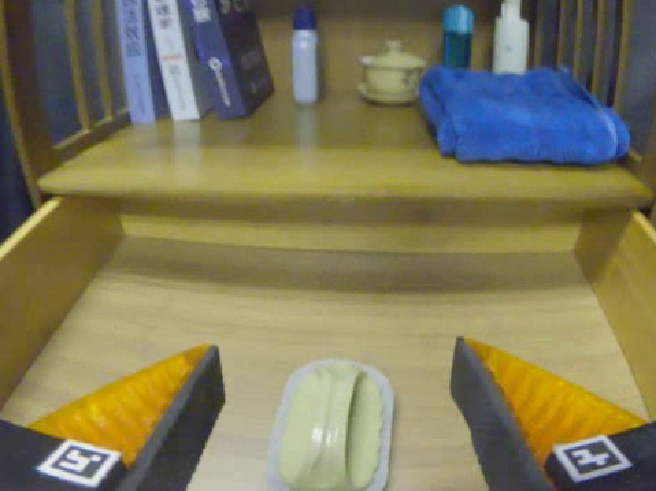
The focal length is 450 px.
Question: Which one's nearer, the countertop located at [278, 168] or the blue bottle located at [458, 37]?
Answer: The countertop, by the look of it.

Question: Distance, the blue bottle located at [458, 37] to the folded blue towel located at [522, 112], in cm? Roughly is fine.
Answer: Straight line: 20 cm.

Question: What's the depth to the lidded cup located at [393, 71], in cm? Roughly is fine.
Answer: Around 48 cm.

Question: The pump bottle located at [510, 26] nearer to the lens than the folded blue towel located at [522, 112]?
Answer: nope

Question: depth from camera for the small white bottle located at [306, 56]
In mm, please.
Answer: About 489 mm from the camera.

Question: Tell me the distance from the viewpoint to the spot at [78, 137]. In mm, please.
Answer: The spot at [78, 137] sits about 386 mm away.

